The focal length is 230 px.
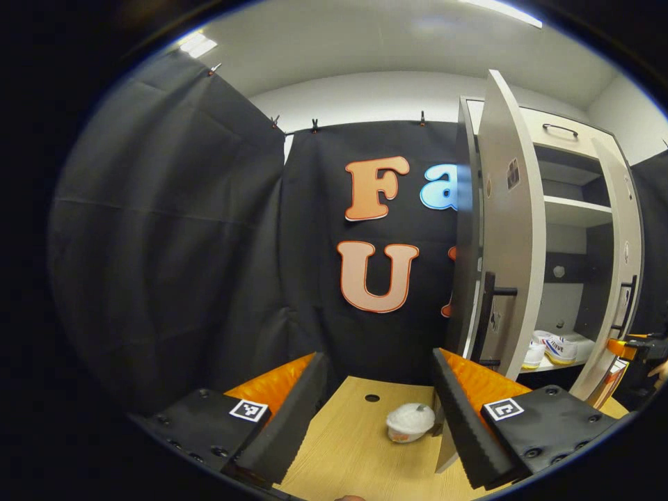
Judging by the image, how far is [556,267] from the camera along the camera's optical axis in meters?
0.45

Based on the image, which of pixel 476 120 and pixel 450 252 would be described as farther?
pixel 450 252

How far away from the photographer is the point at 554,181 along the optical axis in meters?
0.45

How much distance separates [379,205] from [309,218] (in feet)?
1.02

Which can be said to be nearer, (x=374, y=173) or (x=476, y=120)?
(x=476, y=120)

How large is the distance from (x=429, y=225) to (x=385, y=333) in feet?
1.71

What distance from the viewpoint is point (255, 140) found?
878mm

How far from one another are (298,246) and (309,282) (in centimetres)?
18.2

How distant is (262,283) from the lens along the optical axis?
871 millimetres

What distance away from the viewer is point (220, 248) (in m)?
0.75

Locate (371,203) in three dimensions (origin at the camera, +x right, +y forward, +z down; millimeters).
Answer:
(148, 868, -215)

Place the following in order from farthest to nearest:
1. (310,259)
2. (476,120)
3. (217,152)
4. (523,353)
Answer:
(310,259), (217,152), (476,120), (523,353)

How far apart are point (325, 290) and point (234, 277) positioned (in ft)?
1.25

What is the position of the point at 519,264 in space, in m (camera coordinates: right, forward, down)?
(0.188, 0.170, 0.016)

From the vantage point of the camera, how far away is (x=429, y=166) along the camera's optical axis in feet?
2.62

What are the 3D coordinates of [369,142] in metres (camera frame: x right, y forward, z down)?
(0.143, 0.909, -0.564)

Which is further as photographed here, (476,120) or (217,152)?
(217,152)

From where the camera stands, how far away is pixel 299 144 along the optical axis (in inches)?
40.57

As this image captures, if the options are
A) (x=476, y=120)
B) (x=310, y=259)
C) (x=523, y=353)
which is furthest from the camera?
(x=310, y=259)

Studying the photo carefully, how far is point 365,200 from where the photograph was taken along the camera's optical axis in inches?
34.59

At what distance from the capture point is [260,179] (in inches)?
35.41

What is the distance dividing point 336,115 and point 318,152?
1.208ft

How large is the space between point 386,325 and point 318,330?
0.30 m
